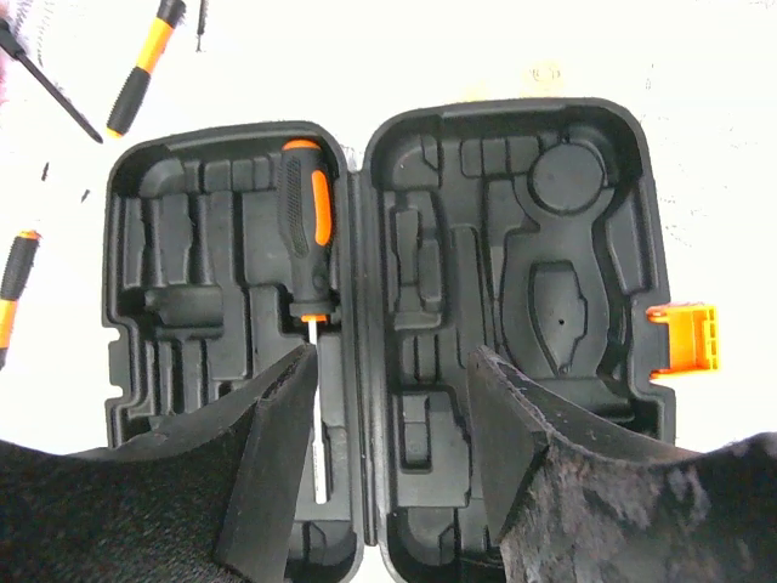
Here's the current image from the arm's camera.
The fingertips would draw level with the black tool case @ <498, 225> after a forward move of 0.11 m.
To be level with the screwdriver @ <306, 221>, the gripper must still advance 0.11 m.
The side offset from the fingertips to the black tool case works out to 0.06 m to the right.
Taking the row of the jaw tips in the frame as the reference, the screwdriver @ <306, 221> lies above it.
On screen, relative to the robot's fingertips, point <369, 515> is lower.
